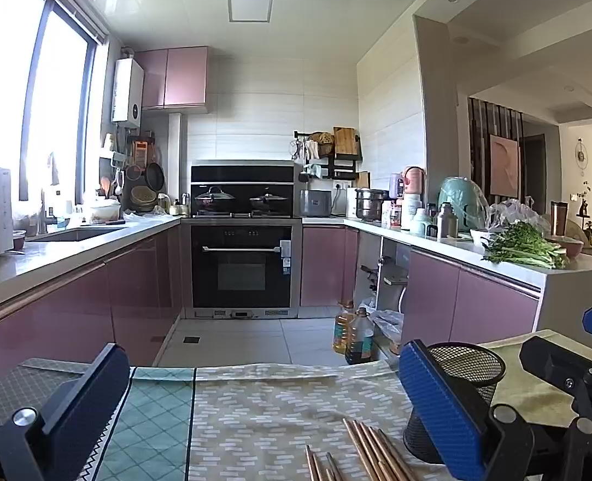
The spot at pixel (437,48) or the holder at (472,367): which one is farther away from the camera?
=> The spot at pixel (437,48) is deeper.
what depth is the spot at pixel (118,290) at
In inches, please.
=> Roughly 45.8 in.
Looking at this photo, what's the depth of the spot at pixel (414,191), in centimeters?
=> Around 194.1 cm.
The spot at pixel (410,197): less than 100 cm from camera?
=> no
